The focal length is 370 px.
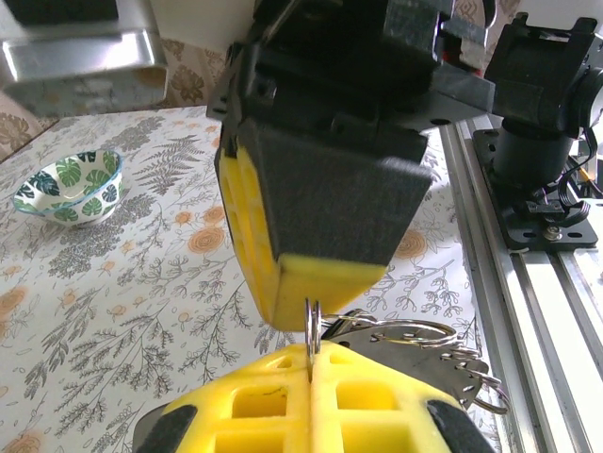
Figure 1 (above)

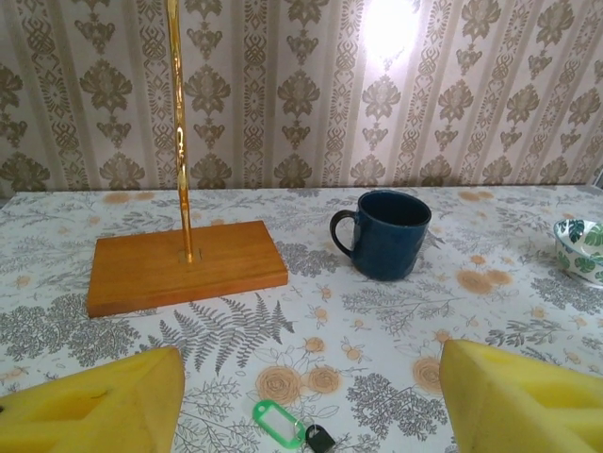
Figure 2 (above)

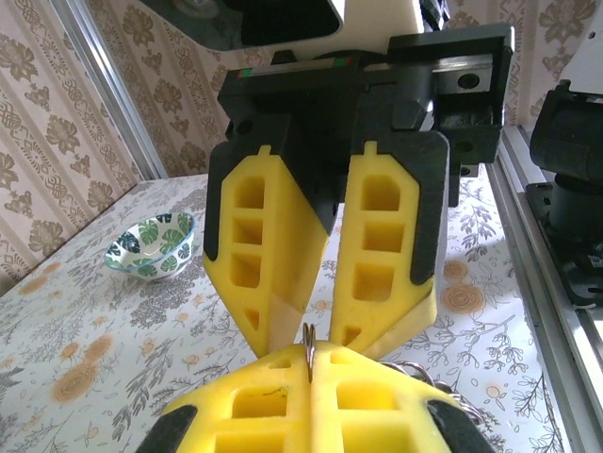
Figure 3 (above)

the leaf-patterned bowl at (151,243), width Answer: 11.6 cm wide.
